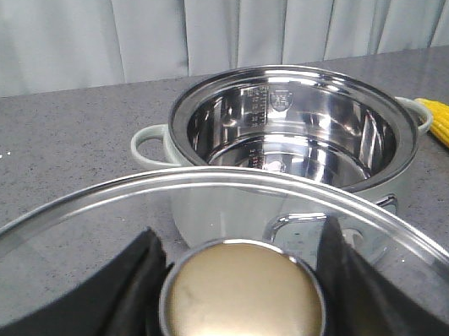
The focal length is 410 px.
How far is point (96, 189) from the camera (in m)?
0.179
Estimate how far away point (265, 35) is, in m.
0.788
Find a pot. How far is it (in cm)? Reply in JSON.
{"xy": [320, 126], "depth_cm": 49.3}
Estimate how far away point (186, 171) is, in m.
0.196
